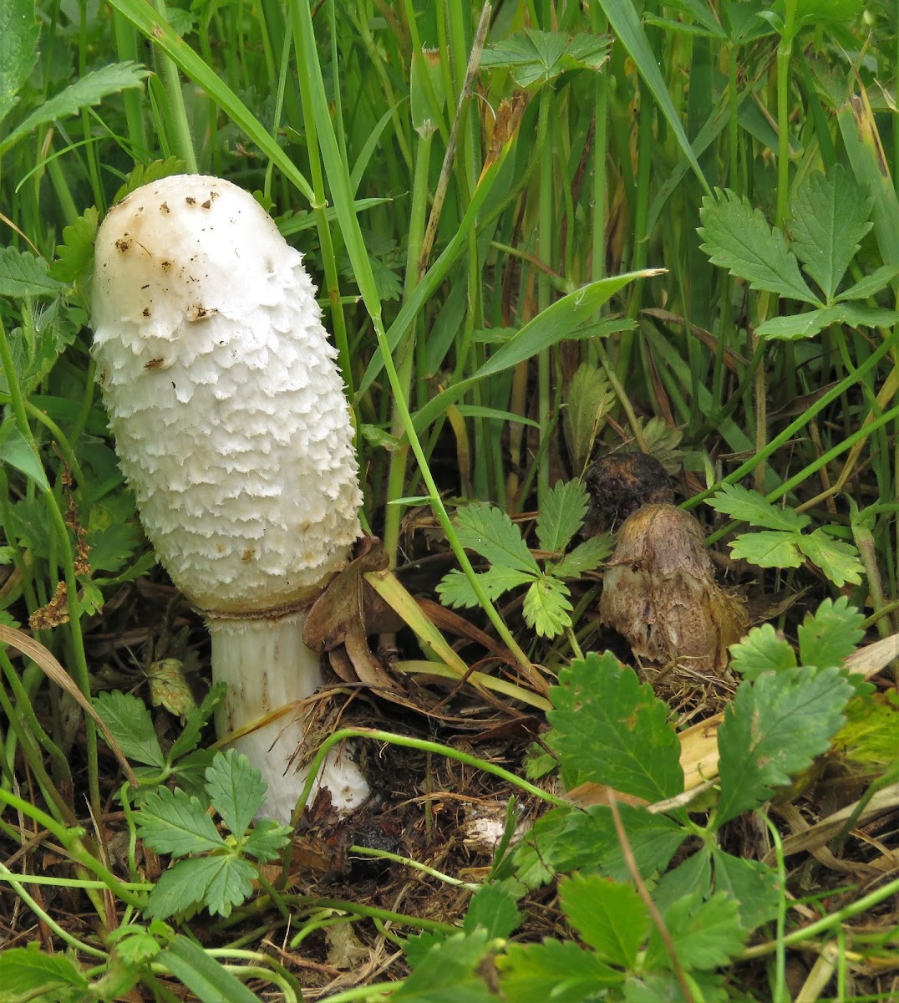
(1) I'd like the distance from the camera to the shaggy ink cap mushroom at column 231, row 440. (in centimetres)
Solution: 37.3 centimetres.
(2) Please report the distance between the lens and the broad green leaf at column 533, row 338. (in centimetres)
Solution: 38.2 centimetres.
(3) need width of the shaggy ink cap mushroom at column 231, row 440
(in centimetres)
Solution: 5.7 centimetres.
